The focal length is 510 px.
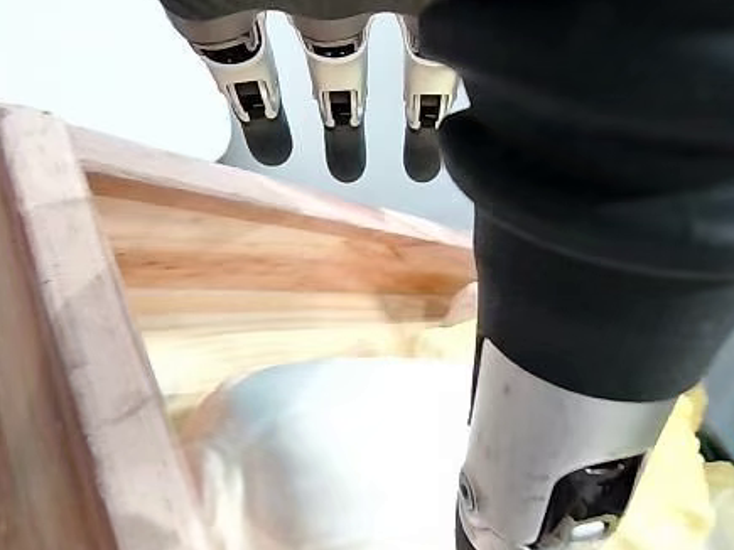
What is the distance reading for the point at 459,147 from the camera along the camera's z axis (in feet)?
0.205

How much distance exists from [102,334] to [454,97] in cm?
12.1

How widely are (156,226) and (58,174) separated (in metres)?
0.047

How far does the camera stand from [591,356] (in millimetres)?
64

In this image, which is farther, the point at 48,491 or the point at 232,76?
the point at 232,76

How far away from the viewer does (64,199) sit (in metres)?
0.123

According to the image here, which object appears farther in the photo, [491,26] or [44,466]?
[44,466]

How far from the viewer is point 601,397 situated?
0.066 metres

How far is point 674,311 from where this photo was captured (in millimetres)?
59

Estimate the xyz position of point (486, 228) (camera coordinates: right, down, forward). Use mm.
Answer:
(16, -6, 67)

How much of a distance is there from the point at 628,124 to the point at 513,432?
4.5cm

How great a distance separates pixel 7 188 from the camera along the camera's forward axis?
11.8 cm

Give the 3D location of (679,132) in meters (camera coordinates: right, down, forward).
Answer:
(0.029, -0.013, 0.046)

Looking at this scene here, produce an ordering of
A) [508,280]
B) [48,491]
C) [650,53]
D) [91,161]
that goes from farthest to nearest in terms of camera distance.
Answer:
[91,161]
[48,491]
[508,280]
[650,53]

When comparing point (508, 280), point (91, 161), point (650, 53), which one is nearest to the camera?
point (650, 53)

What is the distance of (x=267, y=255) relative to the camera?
0.709 feet

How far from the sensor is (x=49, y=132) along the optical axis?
0.437 feet

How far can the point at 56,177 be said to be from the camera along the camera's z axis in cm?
12.6

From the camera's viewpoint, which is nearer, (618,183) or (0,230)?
(618,183)

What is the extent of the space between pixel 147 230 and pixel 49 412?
0.272ft

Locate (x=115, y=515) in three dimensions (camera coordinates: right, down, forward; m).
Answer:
(-0.044, 0.042, 0.090)
